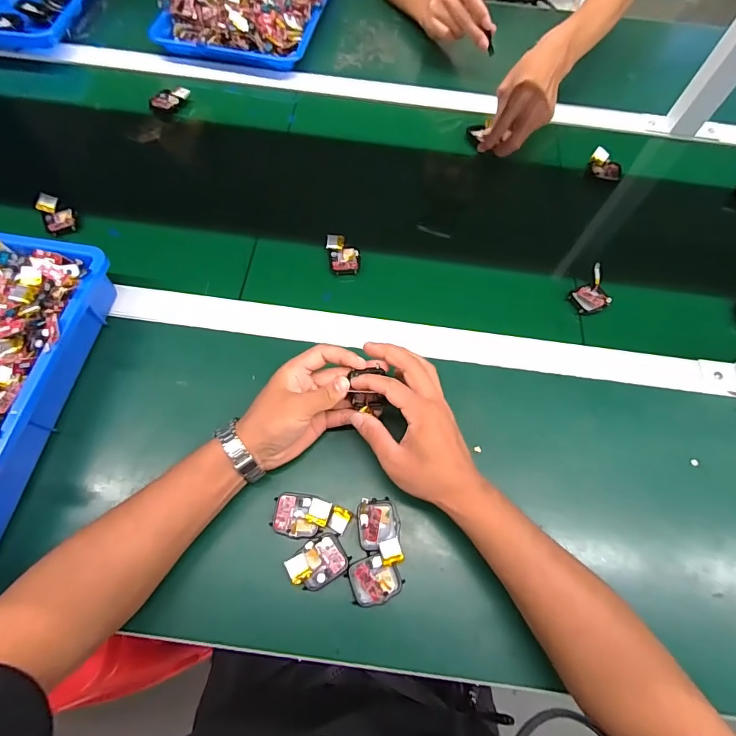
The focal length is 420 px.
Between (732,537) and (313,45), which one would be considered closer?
(732,537)

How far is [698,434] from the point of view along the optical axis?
1.453 ft

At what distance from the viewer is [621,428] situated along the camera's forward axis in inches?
17.41

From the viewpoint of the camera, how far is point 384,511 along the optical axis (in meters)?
0.402

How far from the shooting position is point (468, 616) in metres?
0.372

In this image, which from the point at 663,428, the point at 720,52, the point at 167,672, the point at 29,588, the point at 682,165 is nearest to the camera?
the point at 29,588

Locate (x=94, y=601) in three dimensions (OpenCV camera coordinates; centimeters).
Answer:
(-20.2, 17.3, 31.1)

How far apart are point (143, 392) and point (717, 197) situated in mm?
827

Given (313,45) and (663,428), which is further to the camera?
(313,45)

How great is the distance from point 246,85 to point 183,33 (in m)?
0.125

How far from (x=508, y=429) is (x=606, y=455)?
0.324 feet

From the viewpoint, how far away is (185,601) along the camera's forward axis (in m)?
0.358

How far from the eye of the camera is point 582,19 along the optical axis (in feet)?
1.836

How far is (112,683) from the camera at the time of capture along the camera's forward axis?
2.314 feet

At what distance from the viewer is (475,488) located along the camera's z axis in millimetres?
346

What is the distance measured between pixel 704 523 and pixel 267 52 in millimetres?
835

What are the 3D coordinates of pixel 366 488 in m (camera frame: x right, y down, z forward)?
(-0.001, 0.117, 0.408)

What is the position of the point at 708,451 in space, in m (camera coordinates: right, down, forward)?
(0.352, 0.087, 0.435)

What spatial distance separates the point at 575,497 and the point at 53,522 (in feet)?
1.683

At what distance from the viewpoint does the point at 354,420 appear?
382mm

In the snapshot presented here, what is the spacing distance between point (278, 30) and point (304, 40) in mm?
43

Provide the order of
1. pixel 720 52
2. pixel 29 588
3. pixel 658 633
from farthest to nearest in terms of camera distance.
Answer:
1. pixel 720 52
2. pixel 658 633
3. pixel 29 588
